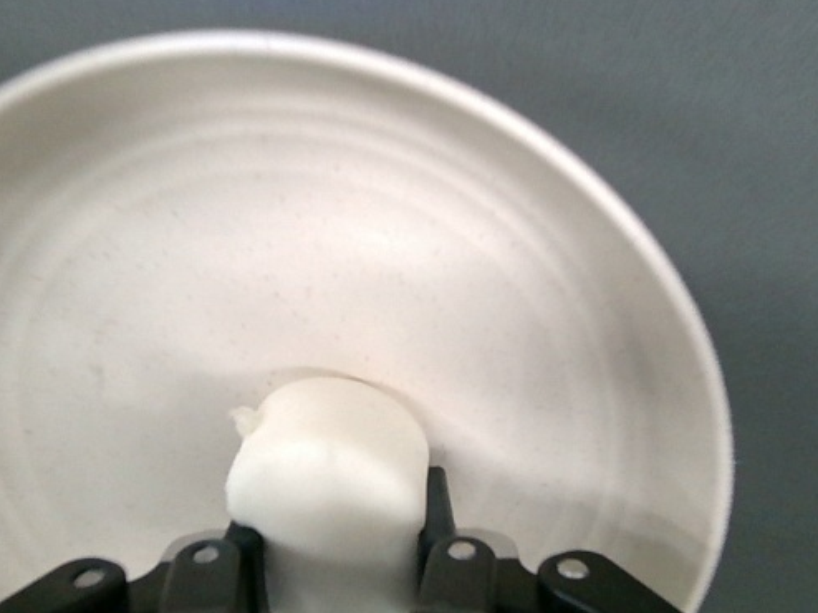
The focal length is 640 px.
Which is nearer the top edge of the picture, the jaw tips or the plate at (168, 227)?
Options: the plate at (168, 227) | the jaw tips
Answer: the plate at (168, 227)
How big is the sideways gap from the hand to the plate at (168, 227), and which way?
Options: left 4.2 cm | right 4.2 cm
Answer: left 4.2 cm
